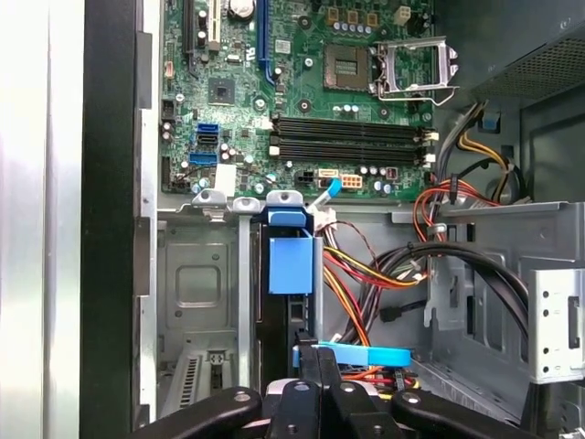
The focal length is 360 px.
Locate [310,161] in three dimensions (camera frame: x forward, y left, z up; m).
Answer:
(0.312, -0.015, 0.054)

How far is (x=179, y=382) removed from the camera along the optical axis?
0.24 metres

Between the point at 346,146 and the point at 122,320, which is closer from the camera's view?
the point at 122,320

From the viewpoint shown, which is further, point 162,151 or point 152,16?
point 162,151

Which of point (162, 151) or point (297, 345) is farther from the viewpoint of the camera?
point (162, 151)

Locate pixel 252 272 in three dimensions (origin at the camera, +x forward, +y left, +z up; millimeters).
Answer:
(169, 19, -22)

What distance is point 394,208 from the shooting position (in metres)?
0.34

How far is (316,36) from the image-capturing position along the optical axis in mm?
319

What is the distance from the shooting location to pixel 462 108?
0.35 metres

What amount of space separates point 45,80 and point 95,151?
21.8 cm

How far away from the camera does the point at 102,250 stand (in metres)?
0.14

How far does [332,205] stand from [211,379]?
6.86 inches

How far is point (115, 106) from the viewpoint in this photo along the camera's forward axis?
13.9 cm

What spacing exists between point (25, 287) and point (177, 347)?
13.0 cm

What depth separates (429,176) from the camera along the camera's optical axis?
1.081 ft

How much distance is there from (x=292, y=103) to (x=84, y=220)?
219 millimetres

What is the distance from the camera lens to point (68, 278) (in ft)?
0.96
